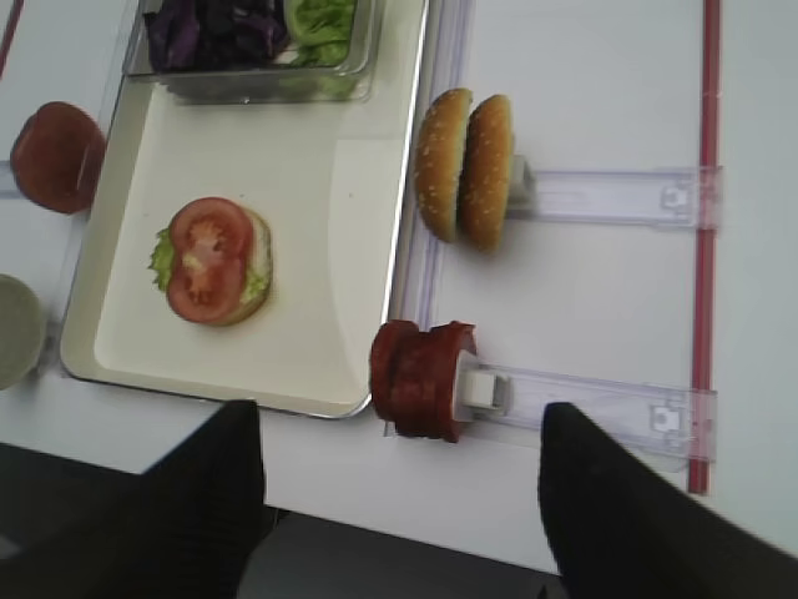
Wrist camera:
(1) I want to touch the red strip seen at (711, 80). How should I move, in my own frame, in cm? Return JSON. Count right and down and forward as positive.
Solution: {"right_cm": 19.3, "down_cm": -4.9, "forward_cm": 29.8}
